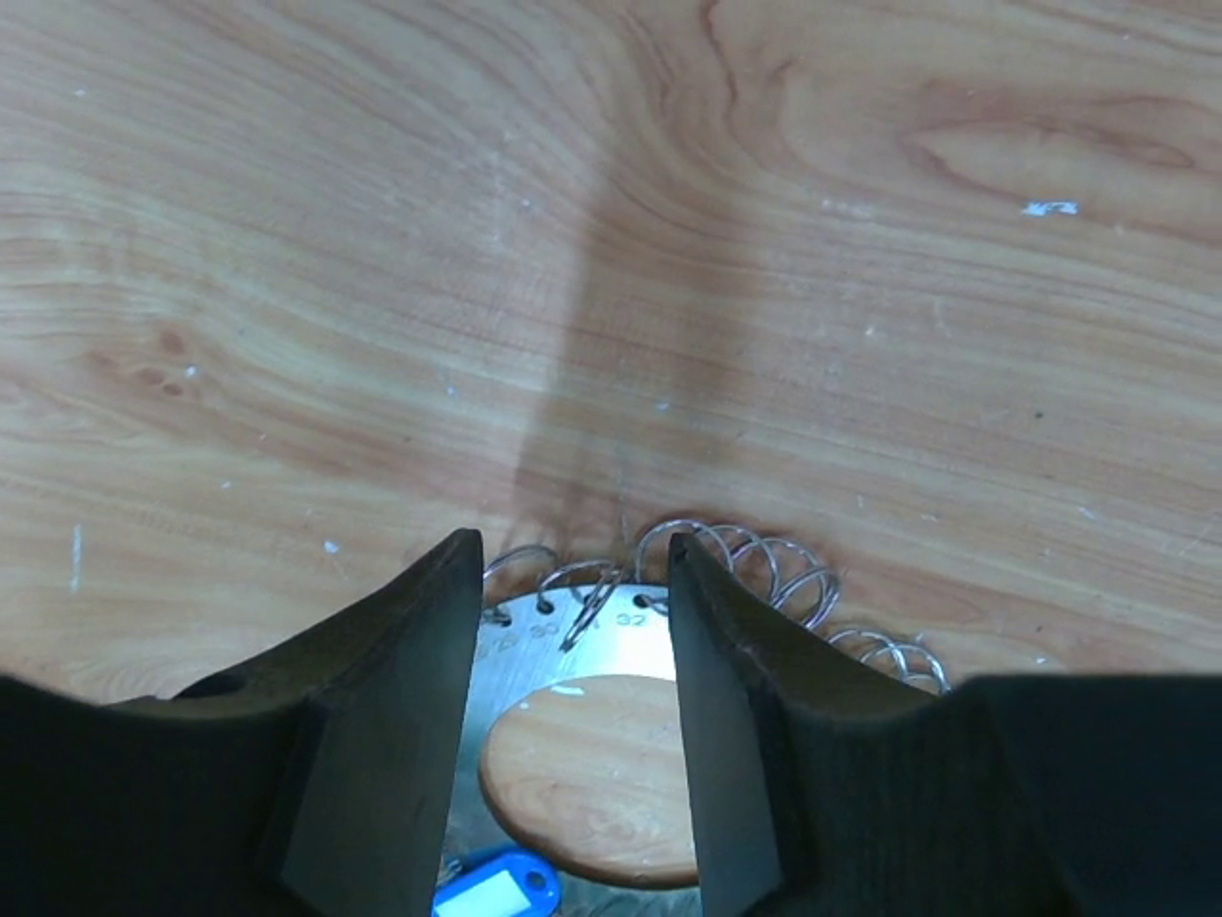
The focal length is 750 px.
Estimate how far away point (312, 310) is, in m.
0.156
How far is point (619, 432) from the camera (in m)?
0.162
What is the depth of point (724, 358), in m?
0.152
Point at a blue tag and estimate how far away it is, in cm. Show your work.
Pixel: (516, 883)
Endpoints: (449, 882), (558, 882)
Size in pixels = 558 − 449 = 109 px
True size ≈ 3.3 cm
Distance = focal length × true size / size in pixels = 750 × 3.3 / 109 = 22.7 cm
